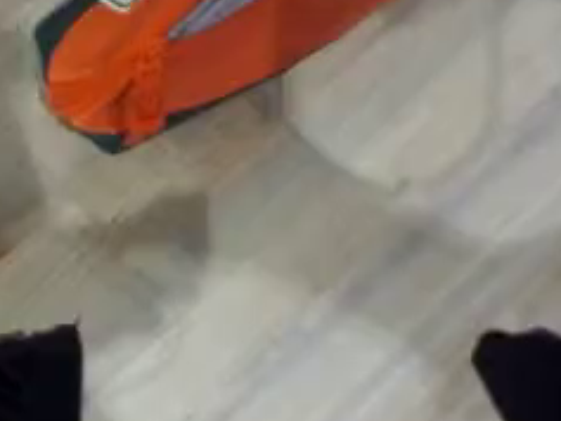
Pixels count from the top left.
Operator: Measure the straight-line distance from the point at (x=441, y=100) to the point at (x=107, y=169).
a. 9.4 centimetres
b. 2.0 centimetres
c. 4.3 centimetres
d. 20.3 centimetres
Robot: d
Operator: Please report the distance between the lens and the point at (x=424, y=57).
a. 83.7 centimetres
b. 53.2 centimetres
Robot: b
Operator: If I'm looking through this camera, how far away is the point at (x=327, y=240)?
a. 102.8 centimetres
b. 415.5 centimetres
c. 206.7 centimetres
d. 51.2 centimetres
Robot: d
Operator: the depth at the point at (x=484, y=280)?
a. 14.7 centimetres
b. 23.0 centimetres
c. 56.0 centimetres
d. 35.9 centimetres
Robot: c
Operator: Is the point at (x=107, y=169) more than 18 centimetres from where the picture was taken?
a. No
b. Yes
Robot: b
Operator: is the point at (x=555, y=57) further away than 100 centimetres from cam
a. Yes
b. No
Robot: b
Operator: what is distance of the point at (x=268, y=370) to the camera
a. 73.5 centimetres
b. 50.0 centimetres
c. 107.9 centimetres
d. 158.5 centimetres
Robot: b
